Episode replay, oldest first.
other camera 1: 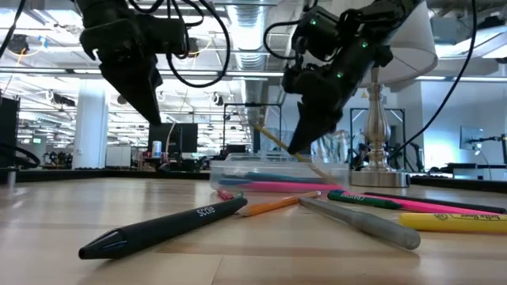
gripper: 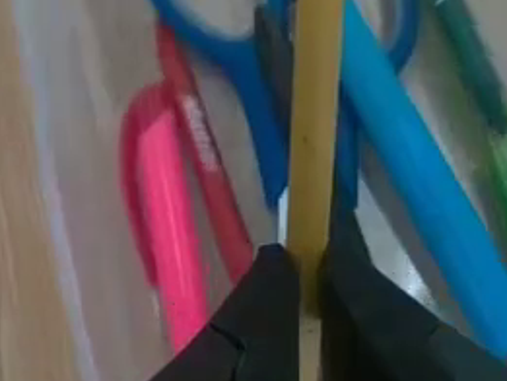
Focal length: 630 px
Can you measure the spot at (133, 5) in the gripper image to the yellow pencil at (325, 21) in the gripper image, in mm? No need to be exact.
121mm
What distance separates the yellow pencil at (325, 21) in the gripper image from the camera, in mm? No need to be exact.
83mm
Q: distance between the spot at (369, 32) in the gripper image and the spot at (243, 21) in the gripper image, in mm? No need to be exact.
39mm
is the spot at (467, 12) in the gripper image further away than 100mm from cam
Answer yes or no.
yes
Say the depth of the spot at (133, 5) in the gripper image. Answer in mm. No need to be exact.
190mm
